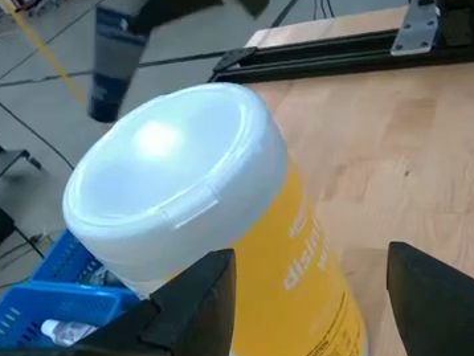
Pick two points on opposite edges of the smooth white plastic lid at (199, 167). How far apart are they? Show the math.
Real size: about 9.5 cm
Edges: (77, 236), (274, 125)
Size in the image = sqrt((274 - 77)^2 + (236 - 125)^2) = 226 px
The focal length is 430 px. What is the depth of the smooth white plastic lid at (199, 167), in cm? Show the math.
Distance from the camera = focal length * real size / size in the image = 430 * 9.5 / 226 = 18.1 cm
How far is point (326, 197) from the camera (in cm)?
43.9
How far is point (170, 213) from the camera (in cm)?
16.2
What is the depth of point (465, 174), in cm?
39.5
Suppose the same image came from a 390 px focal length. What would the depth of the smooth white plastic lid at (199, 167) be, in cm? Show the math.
Distance from the camera = focal length * real size / size in the image = 390 * 9.5 / 226 = 16.4 cm
